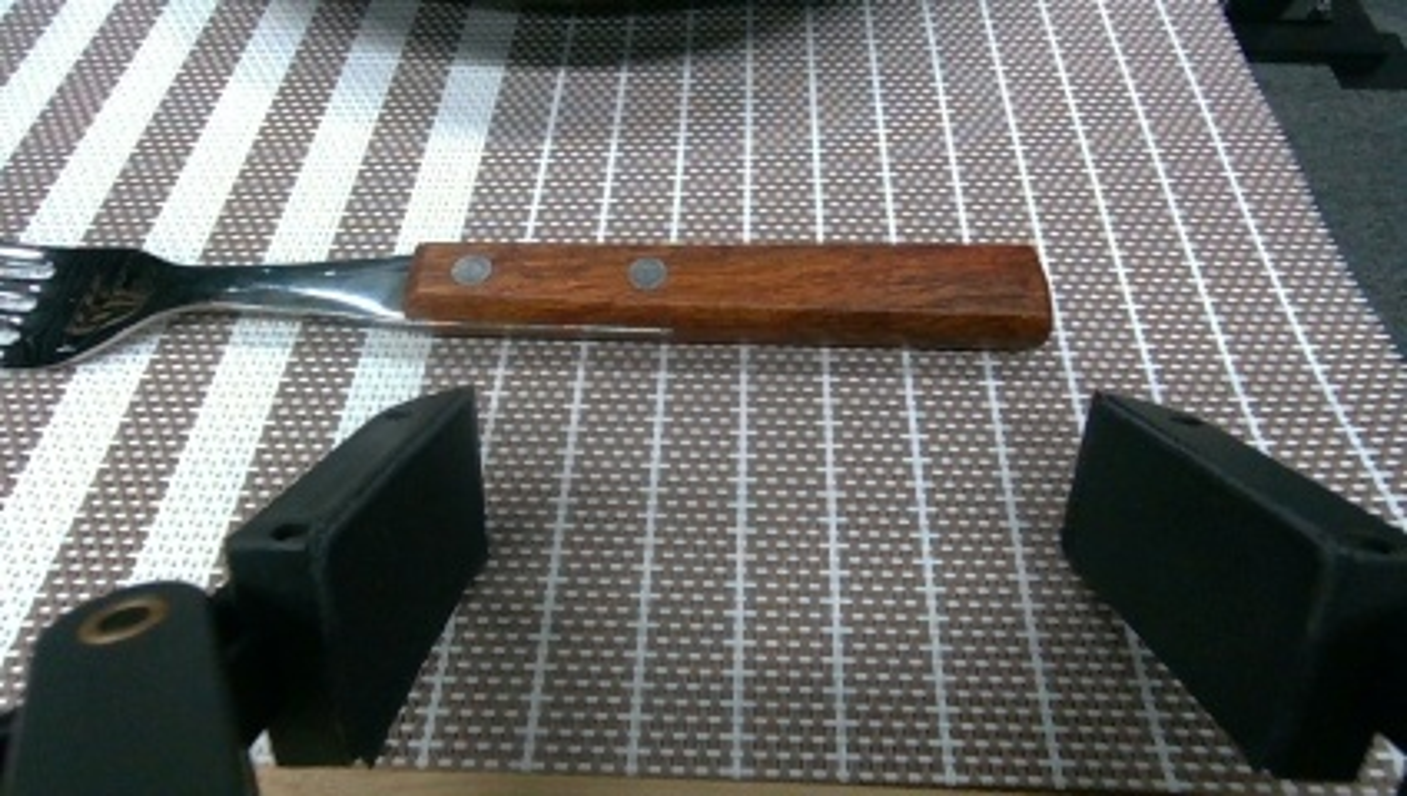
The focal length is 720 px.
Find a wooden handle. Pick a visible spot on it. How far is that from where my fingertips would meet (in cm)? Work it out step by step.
Where the fingertips would meet: at (759, 439), depth ≈ 11.2 cm
Wooden handle: at (851, 293), depth ≈ 10.7 cm
Forward = object depth − fingertip depth = 10.7 − 11.2 = -0.5 cm
Right of the fingertips ≈ 1.3 cm
Down from the fingertips ≈ -2.2 cm
Distance = √(forward² + right² + down²) = √((-0.5)² + 1.3² + (-2.2)²) = 2.6 cm
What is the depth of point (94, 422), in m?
0.110
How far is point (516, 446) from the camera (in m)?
0.107
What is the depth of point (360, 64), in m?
0.148
